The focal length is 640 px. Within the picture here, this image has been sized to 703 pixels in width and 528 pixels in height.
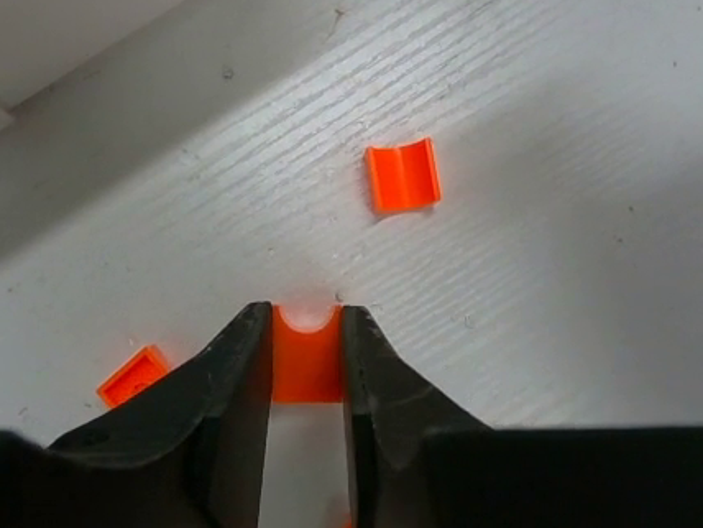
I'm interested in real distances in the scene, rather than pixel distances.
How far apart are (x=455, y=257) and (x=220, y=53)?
0.079 metres

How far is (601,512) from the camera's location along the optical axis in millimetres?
32

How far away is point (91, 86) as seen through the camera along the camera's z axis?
0.525 ft

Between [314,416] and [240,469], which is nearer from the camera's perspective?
[240,469]

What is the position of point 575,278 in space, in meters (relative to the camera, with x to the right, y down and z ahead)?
(0.057, 0.004, 0.165)

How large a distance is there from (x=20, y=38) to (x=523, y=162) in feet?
0.393

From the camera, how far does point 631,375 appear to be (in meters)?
0.165

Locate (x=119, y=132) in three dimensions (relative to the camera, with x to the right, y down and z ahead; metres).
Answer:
(-0.059, -0.033, 0.160)

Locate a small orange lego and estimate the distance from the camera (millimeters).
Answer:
(304, 352), 157 millimeters

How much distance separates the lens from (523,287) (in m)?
0.165

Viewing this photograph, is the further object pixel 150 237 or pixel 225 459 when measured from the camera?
pixel 150 237

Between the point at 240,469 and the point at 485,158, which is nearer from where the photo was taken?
the point at 240,469

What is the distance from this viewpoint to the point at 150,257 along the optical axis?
6.26 inches

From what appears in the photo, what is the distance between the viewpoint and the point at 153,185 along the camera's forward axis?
16.0cm

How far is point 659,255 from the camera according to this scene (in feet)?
0.548

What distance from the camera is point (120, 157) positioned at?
0.524 ft
